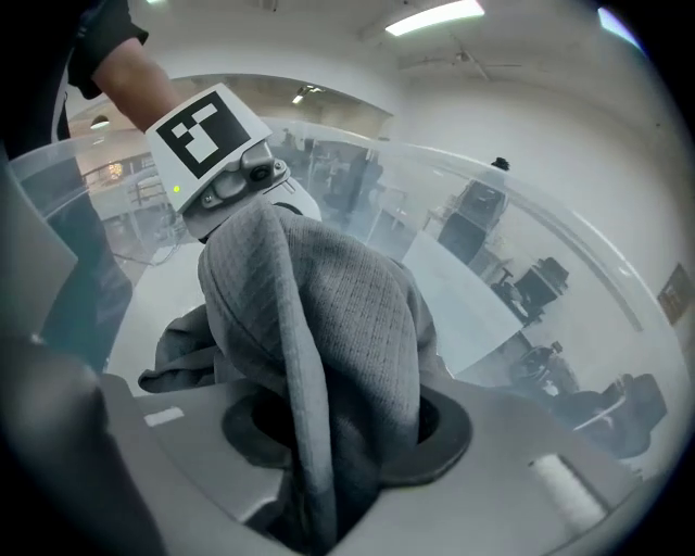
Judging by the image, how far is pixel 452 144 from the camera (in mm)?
1909

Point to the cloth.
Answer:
(326, 348)
